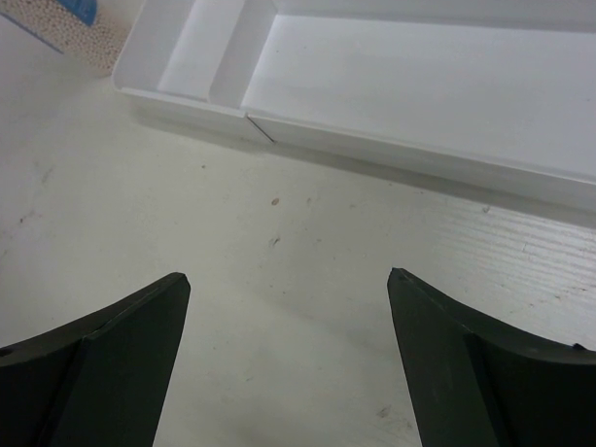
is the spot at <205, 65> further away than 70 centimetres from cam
No.

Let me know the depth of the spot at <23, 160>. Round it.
38 centimetres.

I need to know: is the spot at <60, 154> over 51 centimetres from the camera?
No.

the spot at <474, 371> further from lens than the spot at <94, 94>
No.

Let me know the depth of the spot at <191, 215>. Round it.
28 centimetres.

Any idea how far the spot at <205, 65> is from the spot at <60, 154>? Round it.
17 centimetres.

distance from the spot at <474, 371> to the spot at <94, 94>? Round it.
40 centimetres.

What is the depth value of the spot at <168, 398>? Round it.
26 centimetres.

